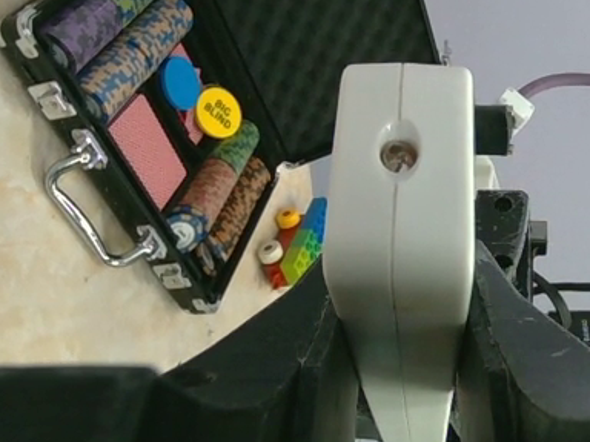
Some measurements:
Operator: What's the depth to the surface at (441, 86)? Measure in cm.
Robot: 9.4cm
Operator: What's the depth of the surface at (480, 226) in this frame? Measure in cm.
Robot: 26.0cm
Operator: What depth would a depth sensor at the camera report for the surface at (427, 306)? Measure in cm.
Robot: 9.5cm
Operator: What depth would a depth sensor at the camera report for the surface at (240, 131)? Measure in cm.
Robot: 69.2cm
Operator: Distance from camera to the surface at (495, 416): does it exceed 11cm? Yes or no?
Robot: No
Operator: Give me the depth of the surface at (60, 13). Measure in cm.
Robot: 49.3cm
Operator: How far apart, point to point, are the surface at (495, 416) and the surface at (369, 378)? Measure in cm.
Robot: 4.1cm
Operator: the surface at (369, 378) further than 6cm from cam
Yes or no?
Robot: Yes
